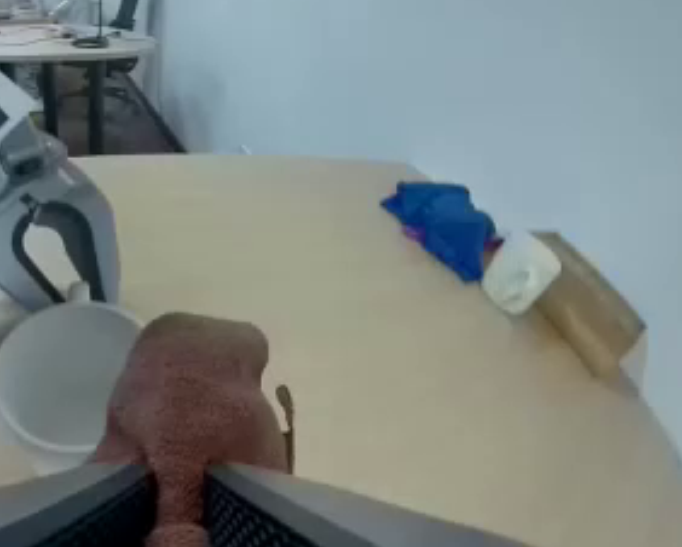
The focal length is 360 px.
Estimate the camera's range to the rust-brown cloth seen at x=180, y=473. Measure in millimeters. 96 millimeters
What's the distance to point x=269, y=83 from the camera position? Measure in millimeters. 1355 millimeters
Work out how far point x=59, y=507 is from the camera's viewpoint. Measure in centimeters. 5.5 centimeters
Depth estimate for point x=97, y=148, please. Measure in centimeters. 157.3 centimeters
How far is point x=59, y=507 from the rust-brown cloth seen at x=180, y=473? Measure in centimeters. 4.4 centimeters
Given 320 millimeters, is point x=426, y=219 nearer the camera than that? no
